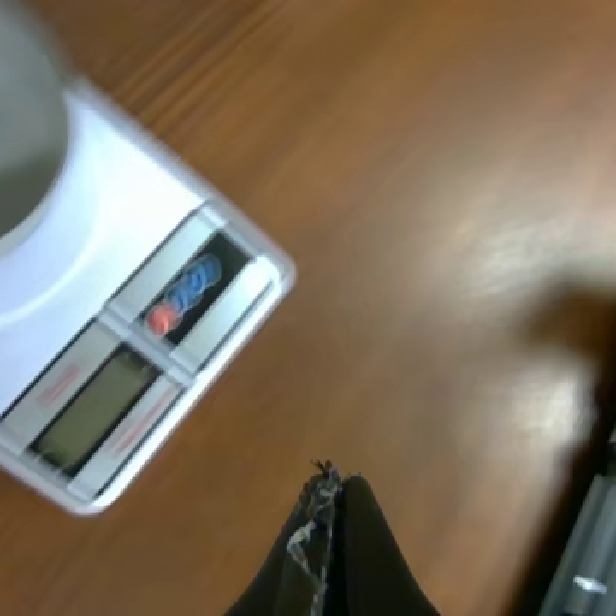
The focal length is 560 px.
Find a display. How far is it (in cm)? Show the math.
Position in the image: (101, 402)
Endpoints: (51, 462), (139, 358)
Span in pixels = √((139 - 51)² + (462 - 358)²) = 136 px
Physical span ≈ 6.0 cm
Distance from the camera = focal length · physical span / span in pixels = 560 · 6.0 / 136 = 24.7 cm
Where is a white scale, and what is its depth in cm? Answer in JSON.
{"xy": [57, 344], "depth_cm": 25.7}
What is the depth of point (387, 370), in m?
0.33
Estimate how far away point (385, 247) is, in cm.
34.6
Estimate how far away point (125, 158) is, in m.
0.28
